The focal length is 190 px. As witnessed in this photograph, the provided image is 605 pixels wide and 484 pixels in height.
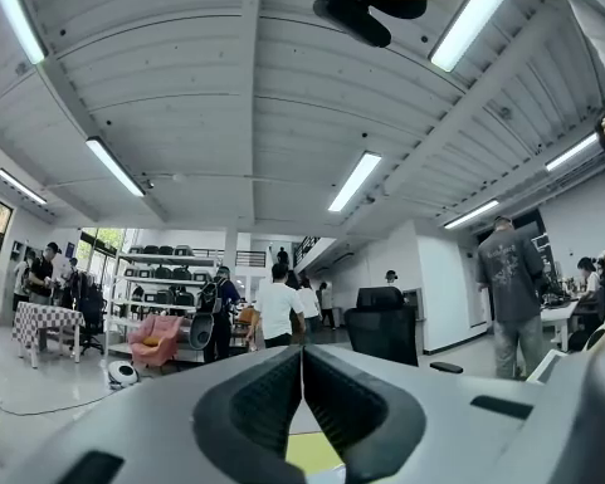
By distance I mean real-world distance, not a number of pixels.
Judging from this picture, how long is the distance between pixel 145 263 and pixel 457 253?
6817mm

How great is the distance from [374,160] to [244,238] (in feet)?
15.486

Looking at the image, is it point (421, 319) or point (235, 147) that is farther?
point (421, 319)

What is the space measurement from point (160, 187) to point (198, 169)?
0.928m

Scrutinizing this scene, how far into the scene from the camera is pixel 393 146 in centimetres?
211.0

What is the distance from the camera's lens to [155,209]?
3.032 meters

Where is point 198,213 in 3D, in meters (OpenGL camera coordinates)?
(-2.077, 0.596, -3.510)

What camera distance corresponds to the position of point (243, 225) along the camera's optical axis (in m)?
3.862

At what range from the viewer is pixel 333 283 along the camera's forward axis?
6424 millimetres

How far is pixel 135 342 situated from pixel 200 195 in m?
2.473

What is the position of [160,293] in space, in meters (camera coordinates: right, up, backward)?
(-2.398, -0.846, -2.693)

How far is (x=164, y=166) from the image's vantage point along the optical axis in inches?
88.59

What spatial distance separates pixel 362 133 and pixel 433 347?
3.828 metres

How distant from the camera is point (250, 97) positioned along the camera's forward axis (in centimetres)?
137.1

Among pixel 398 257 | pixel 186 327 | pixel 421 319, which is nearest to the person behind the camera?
pixel 186 327

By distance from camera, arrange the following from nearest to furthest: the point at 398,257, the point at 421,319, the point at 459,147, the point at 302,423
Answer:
the point at 302,423
the point at 459,147
the point at 421,319
the point at 398,257

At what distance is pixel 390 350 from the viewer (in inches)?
42.54

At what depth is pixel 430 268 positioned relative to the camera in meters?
3.444

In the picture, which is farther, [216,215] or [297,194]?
[216,215]

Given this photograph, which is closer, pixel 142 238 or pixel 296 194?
pixel 296 194

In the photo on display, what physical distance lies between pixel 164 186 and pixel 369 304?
3350mm

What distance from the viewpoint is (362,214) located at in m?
3.490

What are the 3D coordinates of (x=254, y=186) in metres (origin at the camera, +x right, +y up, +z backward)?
(-0.750, 0.879, -2.909)
